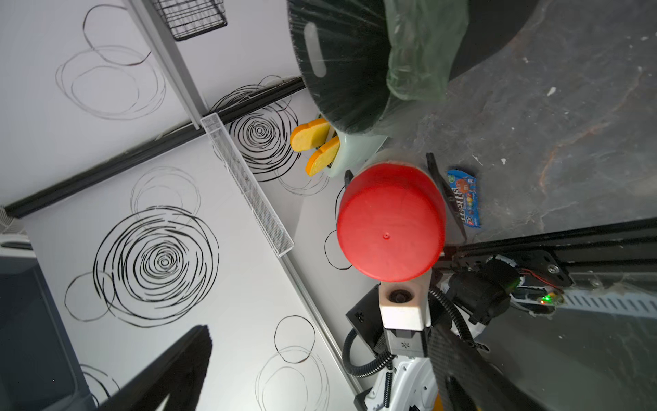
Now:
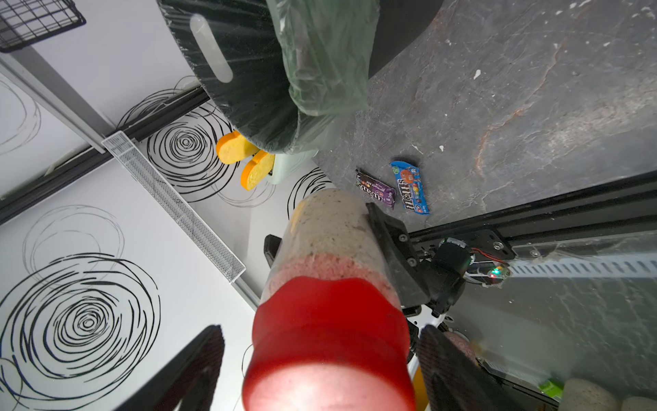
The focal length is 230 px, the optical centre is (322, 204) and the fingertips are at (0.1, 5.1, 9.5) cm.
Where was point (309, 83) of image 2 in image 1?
[405, 74]
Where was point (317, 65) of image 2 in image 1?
[414, 61]
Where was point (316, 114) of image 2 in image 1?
[406, 99]
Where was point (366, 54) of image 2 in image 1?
[450, 60]
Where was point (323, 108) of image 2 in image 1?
[412, 95]
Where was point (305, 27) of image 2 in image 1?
[412, 32]
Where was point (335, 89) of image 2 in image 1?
[424, 81]
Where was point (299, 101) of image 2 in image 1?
[394, 87]
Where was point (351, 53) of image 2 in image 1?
[440, 56]
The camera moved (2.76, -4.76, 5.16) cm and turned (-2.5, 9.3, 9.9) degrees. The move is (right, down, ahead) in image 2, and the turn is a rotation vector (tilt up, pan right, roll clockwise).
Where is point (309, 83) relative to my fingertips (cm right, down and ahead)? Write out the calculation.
Match in image 1: (405, 74)
Lens distortion: small
Without the rotation = (405, 74) rotated by (2.5, -9.3, -9.9) degrees = (343, 56)
Parallax in x = 343 - 309 = 34 px
Pixels from centre = 343 - 322 = 21 px
Depth = (focal length * move right - pixels from centre * move ahead) / parallax = (230 * 2.76 - 21 * 5.16) / 34 = (634.8 - 108.36) / 34 = 526.44 / 34 = 15.5 cm
Right of the camera ~ -0.9 cm
Down from the camera ~ -7.6 cm
Offset = (right, down, depth) - fingertips = (-0.9, -7.6, 15.5) - (0.1, 5.1, 9.5) = (-1.0, -12.7, 6.0) cm
Would closing now pinch that exact spot? no
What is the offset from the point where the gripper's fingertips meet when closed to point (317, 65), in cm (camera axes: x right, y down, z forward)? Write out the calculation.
Match in image 1: (414, 61)
Lens distortion: small, but non-square pixels can throw off triangulation
Depth by eye ~ 14.0 cm
Right of the camera ~ -0.3 cm
Down from the camera ~ -7.9 cm
Offset = (right, down, depth) - fingertips = (-0.3, -7.9, 14.0) - (0.1, 5.1, 9.5) = (-0.4, -13.0, 4.5) cm
Would closing now pinch that exact spot? no
